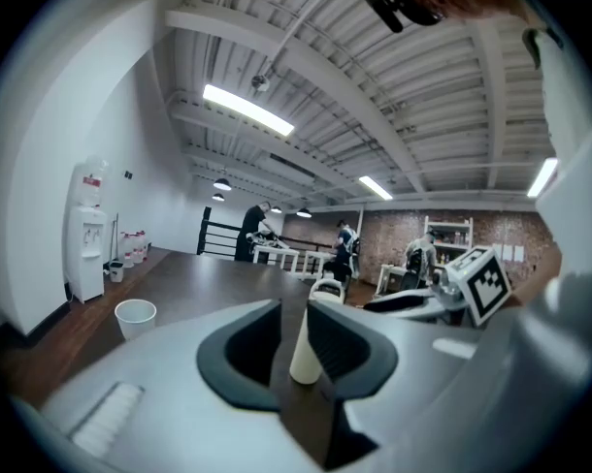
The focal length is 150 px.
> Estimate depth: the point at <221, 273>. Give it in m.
0.734
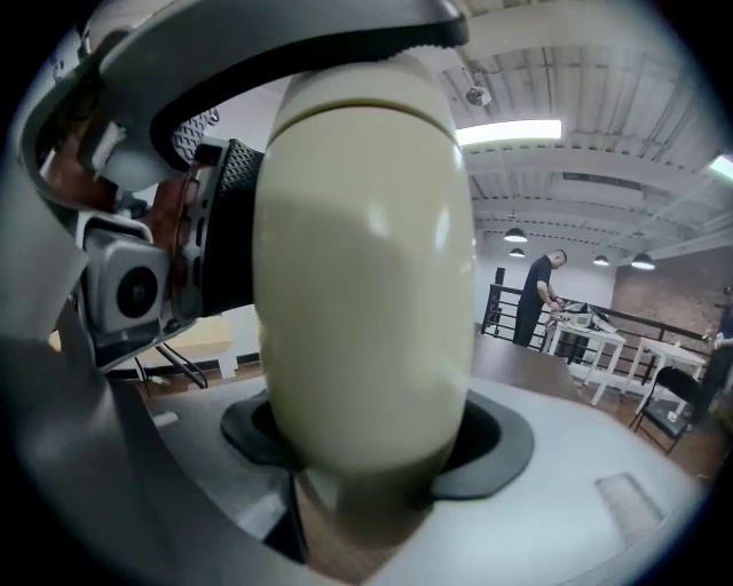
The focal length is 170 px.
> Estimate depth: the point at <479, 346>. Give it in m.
0.775
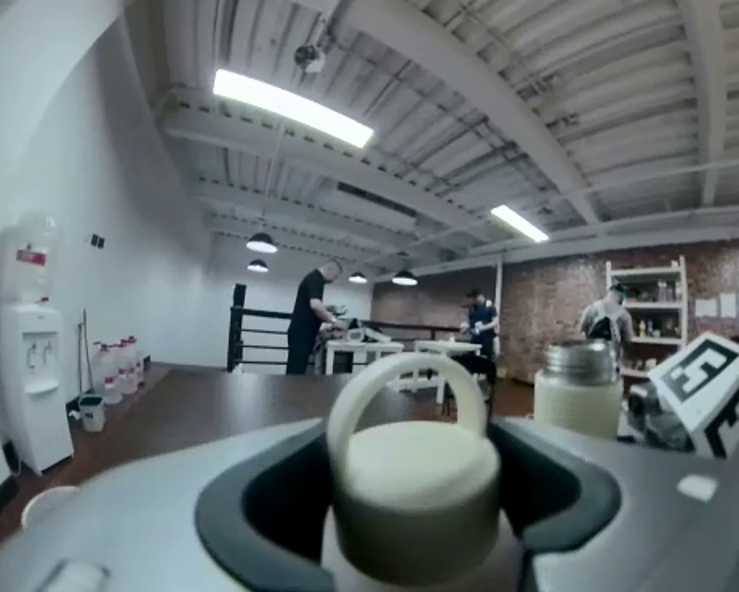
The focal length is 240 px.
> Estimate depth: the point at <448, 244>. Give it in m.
4.705
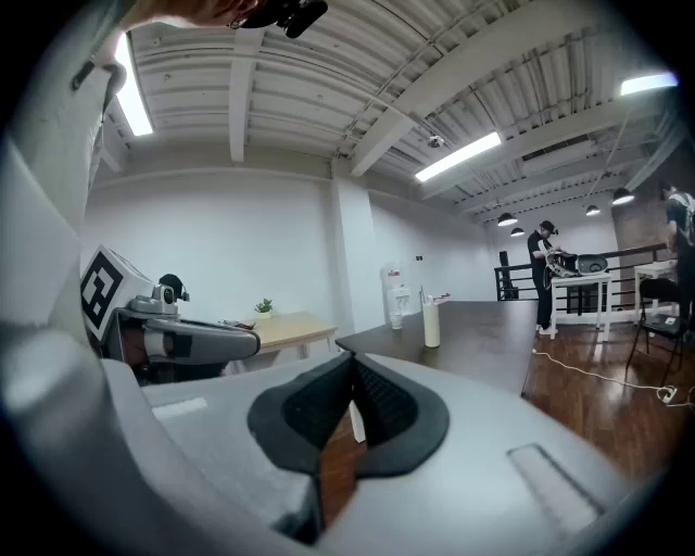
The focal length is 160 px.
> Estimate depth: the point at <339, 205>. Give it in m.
2.114
